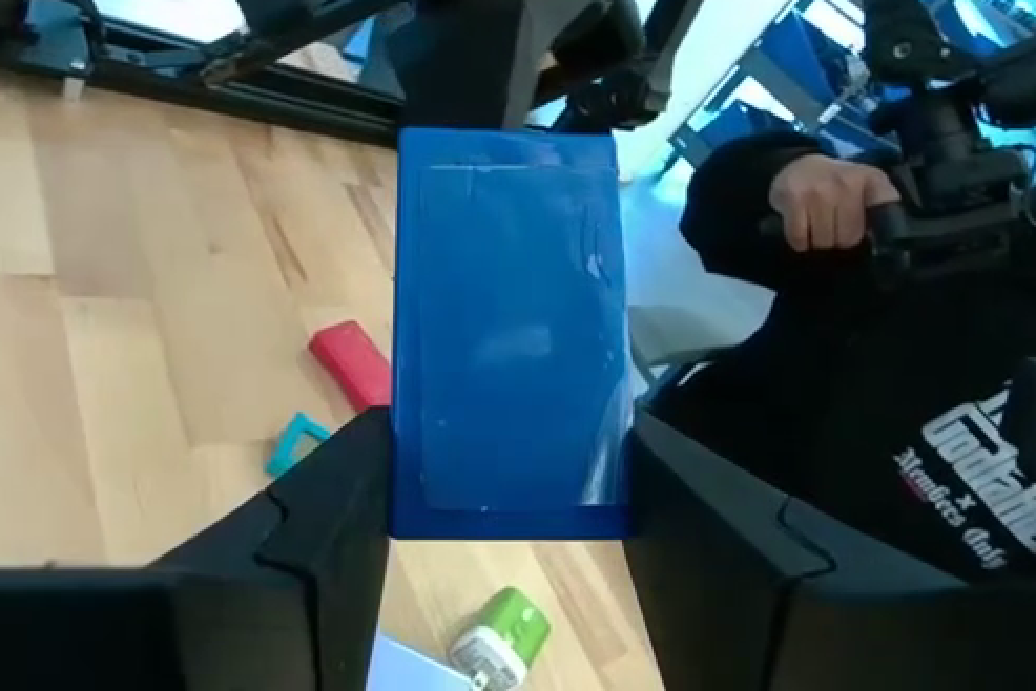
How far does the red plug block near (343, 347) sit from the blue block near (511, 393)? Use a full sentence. The segment joining the blue block near (511, 393) and the red plug block near (343, 347) has a length of 33.3 cm.
